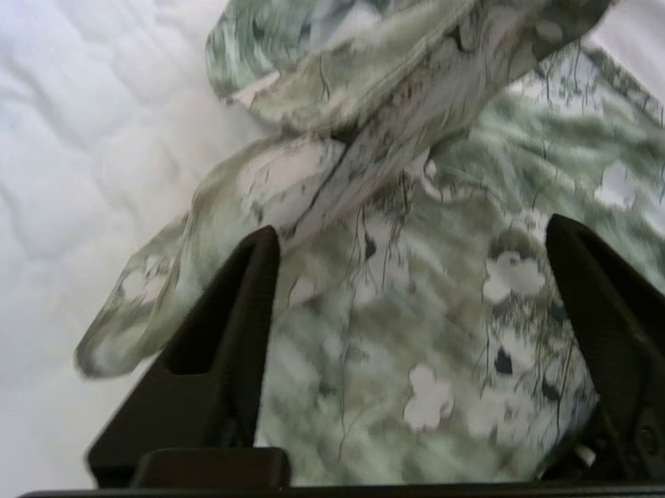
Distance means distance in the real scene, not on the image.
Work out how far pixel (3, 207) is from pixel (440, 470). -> 39.7 centimeters
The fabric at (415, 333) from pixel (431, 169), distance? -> 13.8 centimeters
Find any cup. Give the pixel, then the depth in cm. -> no cup visible
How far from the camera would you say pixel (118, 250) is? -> 36.1 centimeters
